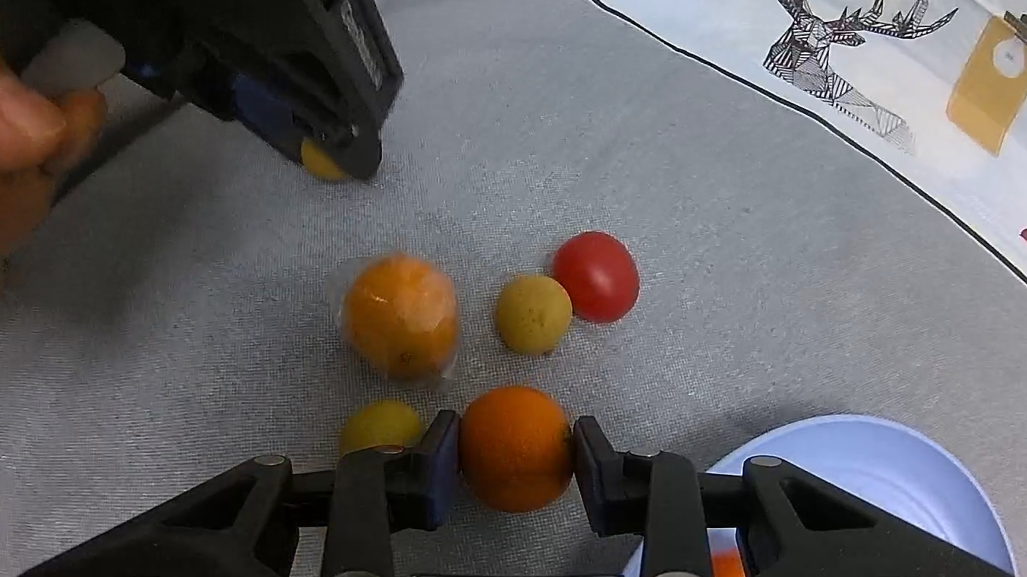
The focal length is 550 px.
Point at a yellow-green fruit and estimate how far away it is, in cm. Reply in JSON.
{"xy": [533, 314], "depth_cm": 18.5}
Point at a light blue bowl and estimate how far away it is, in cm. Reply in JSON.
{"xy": [911, 467], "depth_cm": 16.9}
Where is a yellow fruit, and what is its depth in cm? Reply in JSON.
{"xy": [321, 162], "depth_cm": 20.2}
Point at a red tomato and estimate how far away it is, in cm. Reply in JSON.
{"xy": [595, 277], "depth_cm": 19.6}
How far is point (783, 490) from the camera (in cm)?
8.1
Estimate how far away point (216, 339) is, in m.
0.186
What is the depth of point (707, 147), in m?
0.267
